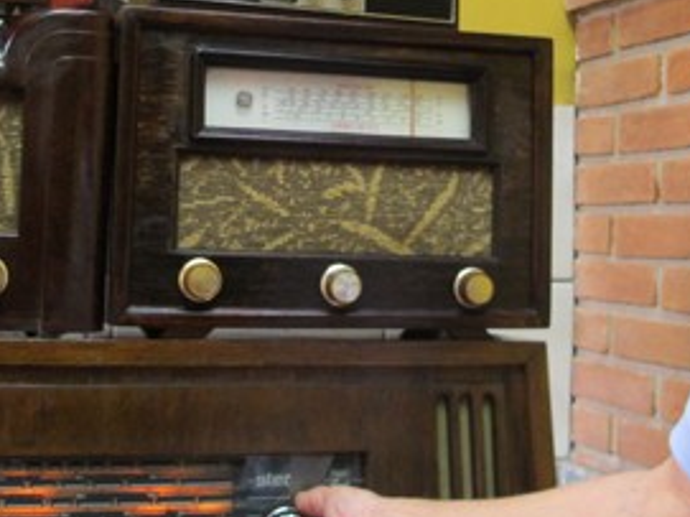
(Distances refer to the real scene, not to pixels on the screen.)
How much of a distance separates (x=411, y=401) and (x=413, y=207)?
19cm

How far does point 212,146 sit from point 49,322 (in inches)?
8.5

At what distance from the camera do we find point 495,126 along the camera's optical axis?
1223 mm

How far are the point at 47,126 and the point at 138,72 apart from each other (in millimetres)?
96

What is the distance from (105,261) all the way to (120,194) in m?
0.06

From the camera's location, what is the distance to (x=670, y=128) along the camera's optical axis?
1.72 metres

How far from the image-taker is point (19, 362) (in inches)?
43.0

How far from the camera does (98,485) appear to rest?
1.10 metres

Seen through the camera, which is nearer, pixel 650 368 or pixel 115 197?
pixel 115 197

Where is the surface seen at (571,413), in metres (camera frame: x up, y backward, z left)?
(-0.25, -1.98, -0.37)

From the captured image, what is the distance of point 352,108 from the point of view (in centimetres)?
120

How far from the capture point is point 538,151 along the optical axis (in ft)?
4.04

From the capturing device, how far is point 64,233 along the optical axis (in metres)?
1.12

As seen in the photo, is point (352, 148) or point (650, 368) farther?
point (650, 368)

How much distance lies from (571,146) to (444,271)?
0.82m

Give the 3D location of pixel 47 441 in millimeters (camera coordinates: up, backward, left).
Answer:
(-157, -1088, 256)

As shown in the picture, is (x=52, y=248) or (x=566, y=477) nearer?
(x=52, y=248)

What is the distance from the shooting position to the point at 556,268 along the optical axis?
1.96 metres

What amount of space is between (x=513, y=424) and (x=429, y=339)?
0.38 ft

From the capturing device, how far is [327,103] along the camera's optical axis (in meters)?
1.20

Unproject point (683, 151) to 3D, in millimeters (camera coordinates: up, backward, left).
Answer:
(150, -1692, -478)
